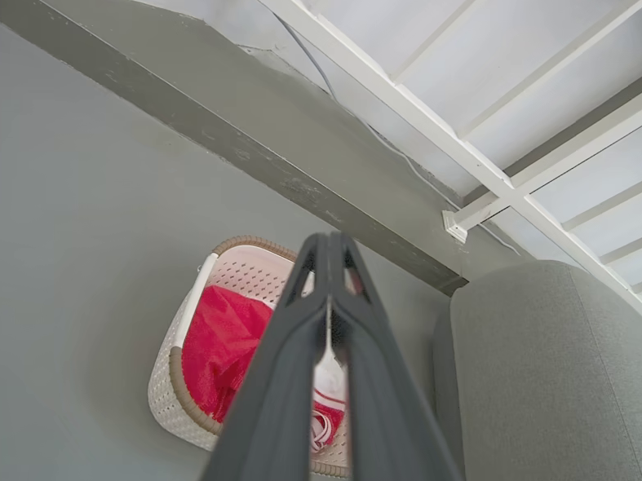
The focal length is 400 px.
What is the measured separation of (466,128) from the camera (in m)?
0.819

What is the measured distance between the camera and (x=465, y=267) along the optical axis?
963mm

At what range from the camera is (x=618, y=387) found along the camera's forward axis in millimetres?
510

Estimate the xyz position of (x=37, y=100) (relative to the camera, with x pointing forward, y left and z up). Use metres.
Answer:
(0.551, 0.414, 0.204)

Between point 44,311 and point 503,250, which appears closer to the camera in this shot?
point 44,311

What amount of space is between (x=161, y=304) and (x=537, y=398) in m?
0.524

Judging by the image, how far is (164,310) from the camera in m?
0.523

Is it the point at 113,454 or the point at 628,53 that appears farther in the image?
the point at 628,53

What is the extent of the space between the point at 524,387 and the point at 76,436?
1.848ft

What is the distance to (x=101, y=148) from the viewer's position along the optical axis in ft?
1.904

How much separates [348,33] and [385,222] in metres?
0.465

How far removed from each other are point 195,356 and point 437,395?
471 millimetres

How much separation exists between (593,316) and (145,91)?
782 mm

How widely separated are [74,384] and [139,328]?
3.66 inches

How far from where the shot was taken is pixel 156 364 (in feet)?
1.485

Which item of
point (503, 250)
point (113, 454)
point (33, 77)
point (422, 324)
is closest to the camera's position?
point (113, 454)

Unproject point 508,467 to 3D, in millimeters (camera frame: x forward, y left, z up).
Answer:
(528, -247, -300)

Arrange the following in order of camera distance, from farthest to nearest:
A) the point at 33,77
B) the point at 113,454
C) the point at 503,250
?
the point at 503,250 > the point at 33,77 > the point at 113,454

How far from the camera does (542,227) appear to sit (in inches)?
38.26

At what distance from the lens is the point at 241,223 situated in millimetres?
681

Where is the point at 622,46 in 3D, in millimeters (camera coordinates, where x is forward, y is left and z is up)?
(874, -692, 445)

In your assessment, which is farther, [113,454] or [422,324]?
[422,324]

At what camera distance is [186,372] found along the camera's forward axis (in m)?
0.429
